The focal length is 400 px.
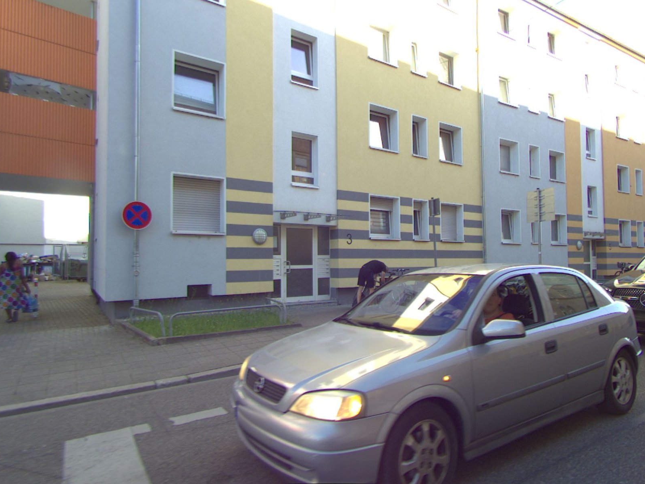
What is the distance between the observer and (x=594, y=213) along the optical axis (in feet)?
64.2

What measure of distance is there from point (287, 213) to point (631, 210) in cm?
2082

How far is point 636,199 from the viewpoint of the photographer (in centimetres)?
2154

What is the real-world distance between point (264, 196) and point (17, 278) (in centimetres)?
595

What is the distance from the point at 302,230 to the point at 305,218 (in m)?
2.07

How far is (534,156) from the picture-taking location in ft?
56.5

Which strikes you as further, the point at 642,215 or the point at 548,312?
the point at 642,215

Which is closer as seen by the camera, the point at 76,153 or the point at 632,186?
the point at 76,153

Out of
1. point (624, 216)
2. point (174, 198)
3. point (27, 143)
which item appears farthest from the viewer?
point (624, 216)

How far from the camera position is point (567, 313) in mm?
3383

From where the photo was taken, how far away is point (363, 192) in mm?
12175

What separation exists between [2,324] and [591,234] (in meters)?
23.0

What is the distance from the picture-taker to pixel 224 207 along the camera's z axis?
984cm

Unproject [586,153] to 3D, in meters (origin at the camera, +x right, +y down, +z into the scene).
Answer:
(13.35, -4.28, 19.73)

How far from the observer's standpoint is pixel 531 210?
12846mm

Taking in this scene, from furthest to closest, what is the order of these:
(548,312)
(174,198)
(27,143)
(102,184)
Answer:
(27,143), (174,198), (102,184), (548,312)

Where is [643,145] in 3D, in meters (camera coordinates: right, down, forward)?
(18.33, -5.30, 22.20)

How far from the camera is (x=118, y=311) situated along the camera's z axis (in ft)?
28.3

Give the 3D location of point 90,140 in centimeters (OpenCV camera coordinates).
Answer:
(-704, -297, 1226)

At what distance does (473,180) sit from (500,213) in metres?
2.90

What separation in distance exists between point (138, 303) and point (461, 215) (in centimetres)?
1118

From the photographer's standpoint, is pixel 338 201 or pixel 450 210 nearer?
pixel 338 201

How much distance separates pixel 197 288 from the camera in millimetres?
9745
